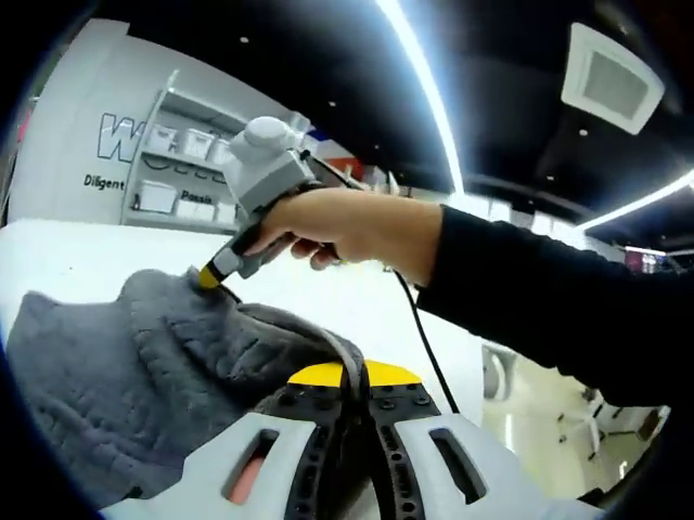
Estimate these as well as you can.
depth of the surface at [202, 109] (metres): 1.53
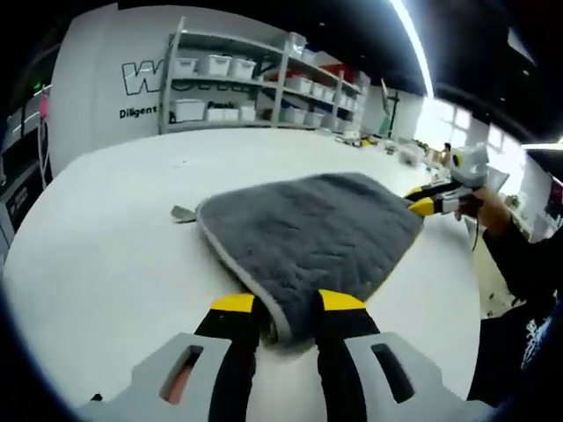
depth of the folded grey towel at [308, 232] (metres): 0.17
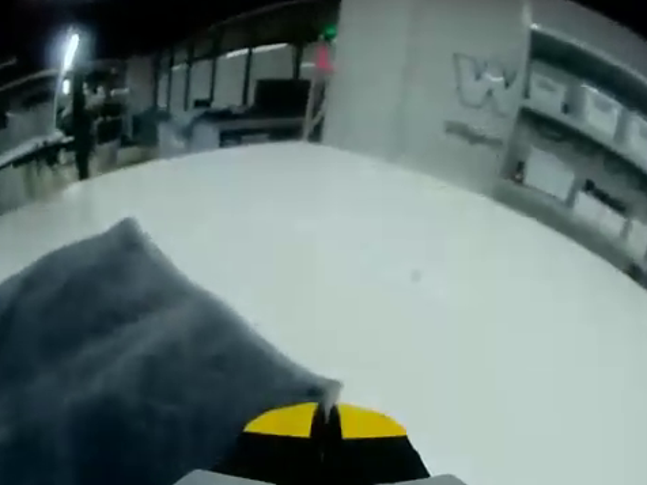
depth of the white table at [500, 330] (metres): 0.23
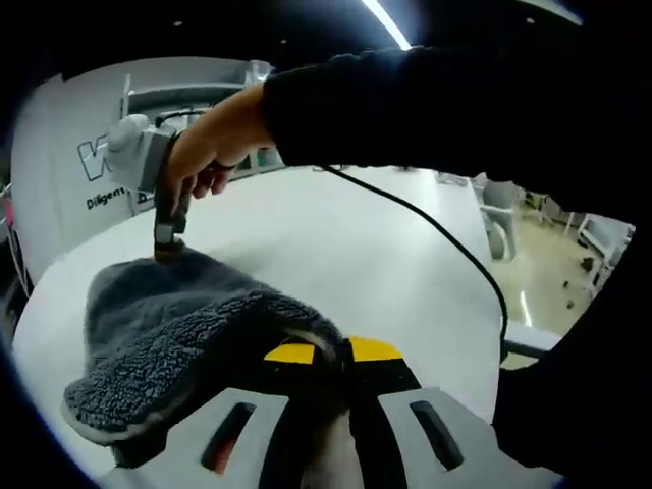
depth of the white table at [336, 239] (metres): 0.30
